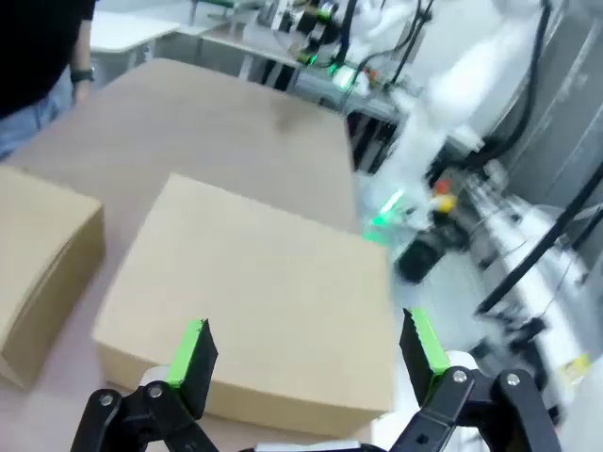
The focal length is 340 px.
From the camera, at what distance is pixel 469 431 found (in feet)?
1.663

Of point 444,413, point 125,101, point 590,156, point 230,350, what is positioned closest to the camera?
point 444,413

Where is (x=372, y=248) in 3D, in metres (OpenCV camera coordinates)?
(0.083, 0.020, 0.390)

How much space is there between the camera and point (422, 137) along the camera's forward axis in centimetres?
80.5

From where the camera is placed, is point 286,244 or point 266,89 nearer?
point 286,244

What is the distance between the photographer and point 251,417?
0.260 metres

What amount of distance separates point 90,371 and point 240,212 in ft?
0.712

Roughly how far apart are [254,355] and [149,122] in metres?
0.500

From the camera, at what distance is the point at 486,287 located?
2.872 ft

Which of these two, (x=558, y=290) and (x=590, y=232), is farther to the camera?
(x=590, y=232)

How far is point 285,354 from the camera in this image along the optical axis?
25.1 centimetres

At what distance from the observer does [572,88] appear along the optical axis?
2.258 m

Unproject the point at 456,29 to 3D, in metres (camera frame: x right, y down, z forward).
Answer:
(1.378, -1.789, 2.446)

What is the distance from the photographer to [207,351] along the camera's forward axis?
126 millimetres

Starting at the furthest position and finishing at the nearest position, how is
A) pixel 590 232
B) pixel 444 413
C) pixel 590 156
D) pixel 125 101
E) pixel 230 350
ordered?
pixel 590 156 > pixel 590 232 > pixel 125 101 > pixel 230 350 > pixel 444 413

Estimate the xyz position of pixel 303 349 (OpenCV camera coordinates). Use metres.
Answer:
(0.002, 0.094, 0.259)

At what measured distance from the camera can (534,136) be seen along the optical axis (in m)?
2.826

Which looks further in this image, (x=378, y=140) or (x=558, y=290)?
(x=378, y=140)

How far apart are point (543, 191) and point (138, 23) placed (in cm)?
336.7

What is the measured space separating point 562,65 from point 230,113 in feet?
11.467

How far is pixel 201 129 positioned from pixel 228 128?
2.32 inches

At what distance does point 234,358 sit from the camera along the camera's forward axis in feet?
0.761

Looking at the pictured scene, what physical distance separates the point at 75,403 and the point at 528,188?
3.672 metres
